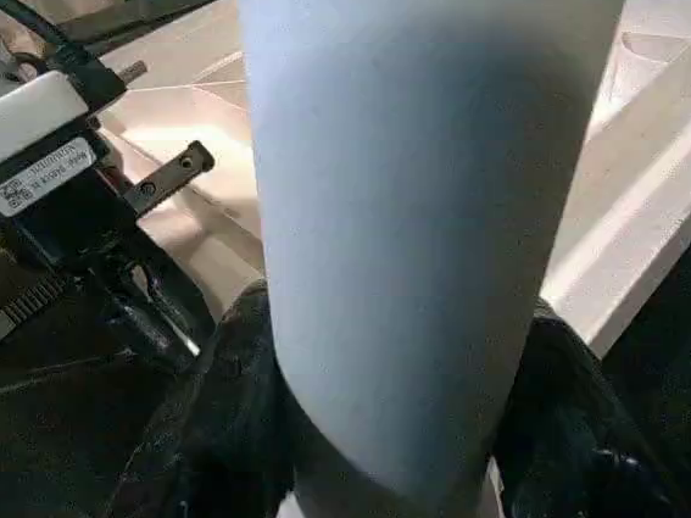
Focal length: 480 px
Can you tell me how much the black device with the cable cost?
No, I can't tell its price from this photo.

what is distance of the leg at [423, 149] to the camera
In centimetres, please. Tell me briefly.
Approximately 5 centimeters.

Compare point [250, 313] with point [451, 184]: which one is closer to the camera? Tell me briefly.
Point [451, 184], it seems.

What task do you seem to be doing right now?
I seem to be gripping and handling a pale, tapered, cylinder-like part.

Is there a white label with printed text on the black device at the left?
Yes, there is.

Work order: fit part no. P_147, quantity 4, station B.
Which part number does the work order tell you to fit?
P_147

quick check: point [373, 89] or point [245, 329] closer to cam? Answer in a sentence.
It's point [373, 89].

